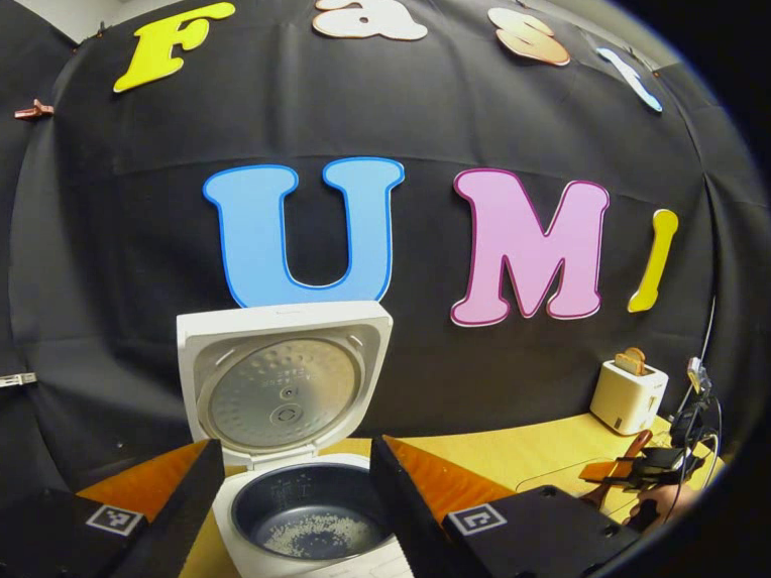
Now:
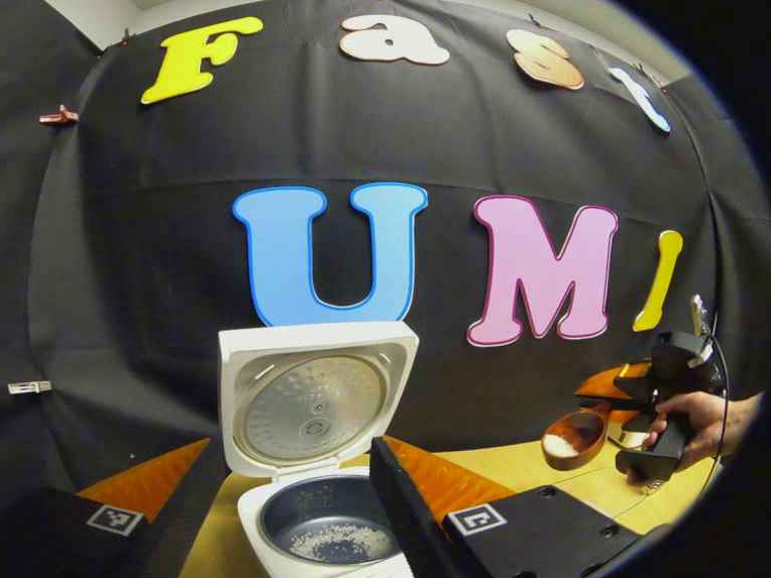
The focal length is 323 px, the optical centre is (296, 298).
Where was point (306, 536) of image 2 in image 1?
[286, 526]
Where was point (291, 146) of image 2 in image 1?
[262, 125]
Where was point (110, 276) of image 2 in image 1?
[88, 265]
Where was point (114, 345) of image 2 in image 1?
[95, 334]
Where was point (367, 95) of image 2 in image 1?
[341, 71]
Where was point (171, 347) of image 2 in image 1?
[149, 334]
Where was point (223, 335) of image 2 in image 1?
[180, 319]
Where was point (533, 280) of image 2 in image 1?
[519, 257]
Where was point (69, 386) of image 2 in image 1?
[53, 377]
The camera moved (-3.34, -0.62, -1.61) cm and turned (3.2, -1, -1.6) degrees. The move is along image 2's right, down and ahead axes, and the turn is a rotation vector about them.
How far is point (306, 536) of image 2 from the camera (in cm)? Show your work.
In image 1: (286, 526)
Lens distortion: too large to triangulate
Estimated depth ≈ 34.8 cm
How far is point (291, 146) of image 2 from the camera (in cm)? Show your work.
In image 1: (262, 125)
Lens distortion: too large to triangulate
Estimated depth ≈ 52.0 cm
